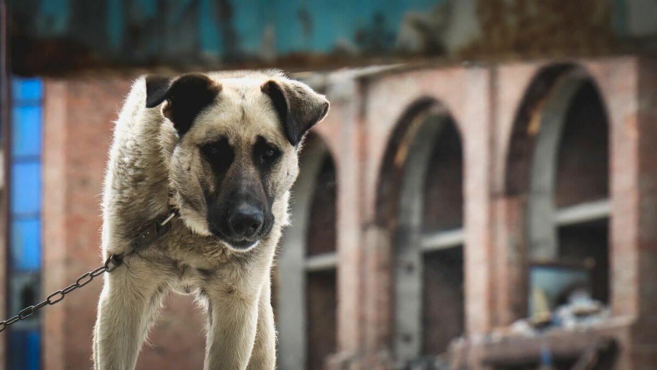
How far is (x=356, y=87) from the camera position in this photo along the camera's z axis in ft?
105

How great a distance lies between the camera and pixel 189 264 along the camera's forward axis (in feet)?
23.2

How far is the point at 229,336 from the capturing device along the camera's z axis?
7.41 m

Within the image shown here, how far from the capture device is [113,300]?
719cm

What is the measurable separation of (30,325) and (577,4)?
93.9 feet

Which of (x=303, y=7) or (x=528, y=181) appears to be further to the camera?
(x=528, y=181)

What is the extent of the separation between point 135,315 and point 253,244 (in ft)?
3.72

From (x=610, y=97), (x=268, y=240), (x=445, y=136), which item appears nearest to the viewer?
(x=268, y=240)

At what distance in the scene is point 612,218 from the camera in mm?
22969

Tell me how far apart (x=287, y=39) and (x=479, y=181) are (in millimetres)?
22085

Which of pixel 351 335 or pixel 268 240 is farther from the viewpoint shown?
pixel 351 335

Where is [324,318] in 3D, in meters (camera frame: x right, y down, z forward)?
(-0.11, 3.69, 35.00)

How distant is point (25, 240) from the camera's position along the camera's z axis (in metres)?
33.0

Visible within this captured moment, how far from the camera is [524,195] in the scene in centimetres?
2656

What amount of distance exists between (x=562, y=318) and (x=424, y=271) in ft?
25.0

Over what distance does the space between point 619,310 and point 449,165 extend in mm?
9453

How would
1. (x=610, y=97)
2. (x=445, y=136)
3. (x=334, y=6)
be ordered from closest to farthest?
1. (x=334, y=6)
2. (x=610, y=97)
3. (x=445, y=136)

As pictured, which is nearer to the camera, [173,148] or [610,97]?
[173,148]

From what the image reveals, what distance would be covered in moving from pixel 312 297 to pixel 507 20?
29.2 meters

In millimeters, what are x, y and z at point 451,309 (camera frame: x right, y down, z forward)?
(3007, 3054, 31016)

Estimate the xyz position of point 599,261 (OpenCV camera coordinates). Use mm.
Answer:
(5614, 1575, 26234)

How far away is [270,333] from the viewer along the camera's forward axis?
8.26m

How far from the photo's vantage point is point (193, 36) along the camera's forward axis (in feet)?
18.9
